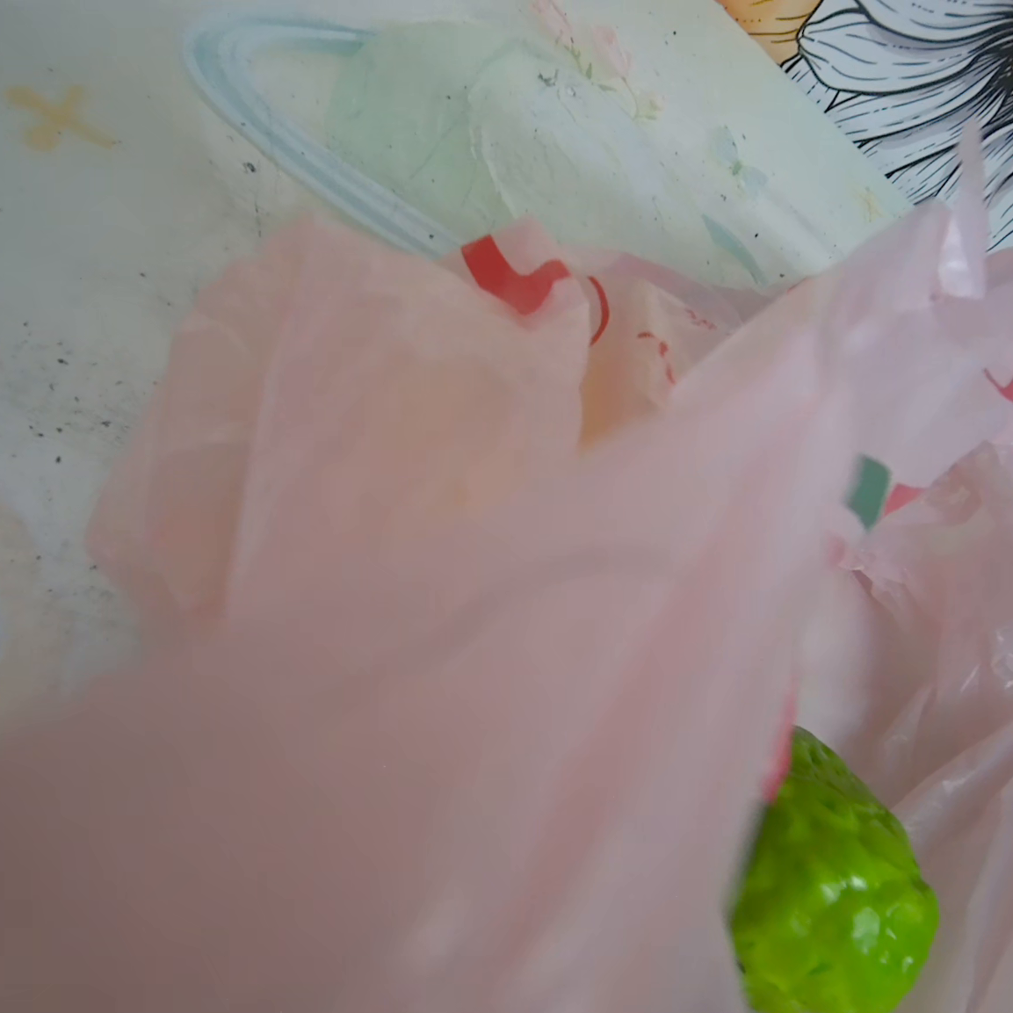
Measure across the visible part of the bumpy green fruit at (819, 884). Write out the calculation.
Physical span ≈ 5.0 cm
Edges: (749, 860), (937, 925)
Span in pixels = √((937 − 749)² + (925 − 860)²) = 199 px
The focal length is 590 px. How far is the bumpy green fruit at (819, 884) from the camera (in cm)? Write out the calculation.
Depth = focal length × physical span / span in pixels = 590 × 5.0 / 199 = 14.8 cm
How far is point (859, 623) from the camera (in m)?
0.283
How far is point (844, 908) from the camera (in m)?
0.147
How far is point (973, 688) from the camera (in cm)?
23.6
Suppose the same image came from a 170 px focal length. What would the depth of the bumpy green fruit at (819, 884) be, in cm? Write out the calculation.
Depth = focal length × physical span / span in pixels = 170 × 5.0 / 199 = 4.3 cm
